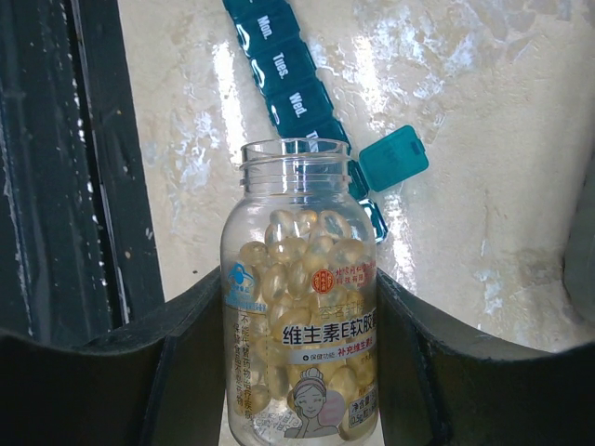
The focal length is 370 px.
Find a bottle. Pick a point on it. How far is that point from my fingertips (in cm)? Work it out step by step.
Where the fingertips would meet: pixel (301, 272), depth ~ 14.9 cm
Bottle: pixel (298, 246), depth ~ 10.0 cm
Ahead = object depth - fingertip depth = 10.0 - 14.9 = -4.9 cm
Right of the fingertips ~ 0.0 cm
Down from the fingertips ~ -1.3 cm
Distance = sqrt(ahead**2 + right**2 + down**2) = sqrt((-4.9)**2 + 0.0**2 + (-1.3)**2) = 5.1 cm
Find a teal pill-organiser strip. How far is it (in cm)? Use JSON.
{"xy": [284, 69], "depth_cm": 23.7}
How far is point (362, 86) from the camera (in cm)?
25.5
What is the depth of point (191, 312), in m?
0.09
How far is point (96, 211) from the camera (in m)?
0.27
